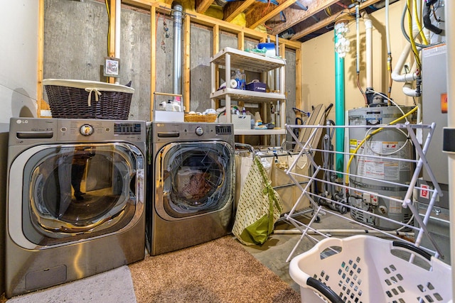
I'm about to grab the front-load dryer near [73, 200]. How wide is it (meters)? Leave out the unit.
0.80

Length of the green laundry bag (meters)? Leave out the unit.
0.60

Let me know the depth of the green laundry bag. Use meters. Leave out the unit.
1.80

Wider than 0.3 m? I mean the dryer door glass near [81, 191].
yes

Depth of the dryer door glass near [81, 191] from the viewer (meters)? Leave out the unit.
1.52

Estimate the green painted pipe near [339, 111]'s real width, not how big it looks in the image. Use meters. Leave out the unit.
0.09

